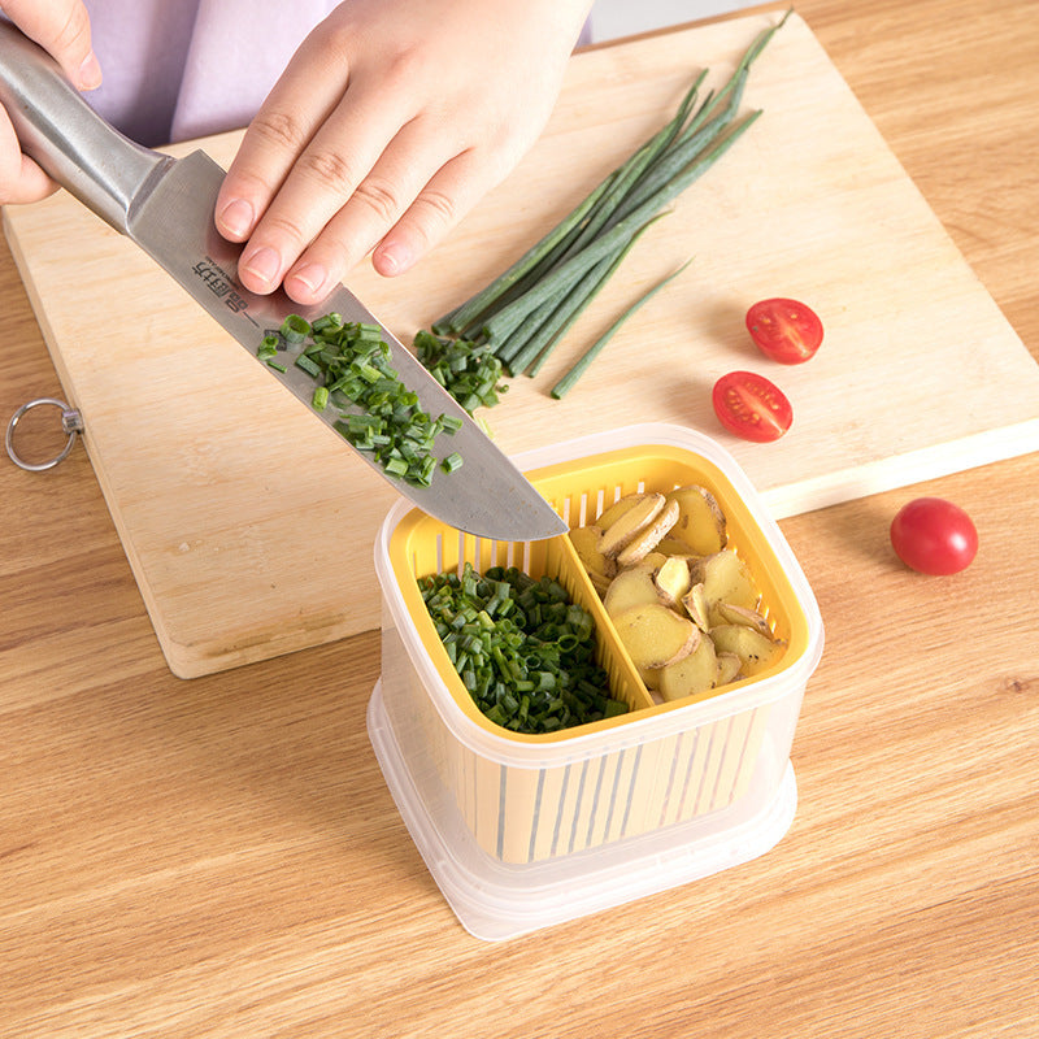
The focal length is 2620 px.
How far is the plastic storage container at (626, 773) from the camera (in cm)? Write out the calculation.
Edge pixels: (597, 433), (594, 910)
Actual size ≈ 15.9 cm
Apparent size = √((597 - 594)² + (910 - 433)²) = 477 px
Depth = focal length × actual size / apparent size = 2620 × 15.9 / 477 = 87.3 cm
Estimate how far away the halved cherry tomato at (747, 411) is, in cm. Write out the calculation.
Edge pixels: (713, 407), (791, 407)
Actual size ≈ 2.9 cm
Apparent size = 791 - 713 = 78 px
Depth = focal length × actual size / apparent size = 2620 × 2.9 / 78 = 97.4 cm
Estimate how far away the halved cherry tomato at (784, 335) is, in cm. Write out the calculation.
Edge pixels: (747, 330), (823, 330)
Actual size ≈ 2.9 cm
Apparent size = 823 - 747 = 76 px
Depth = focal length × actual size / apparent size = 2620 × 2.9 / 76 = 100.0 cm
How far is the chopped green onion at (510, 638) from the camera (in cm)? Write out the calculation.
Edge pixels: (491, 567), (558, 731)
Actual size ≈ 5.8 cm
Apparent size = √((558 - 491)² + (731 - 567)²) = 177 px
Depth = focal length × actual size / apparent size = 2620 × 5.8 / 177 = 85.9 cm
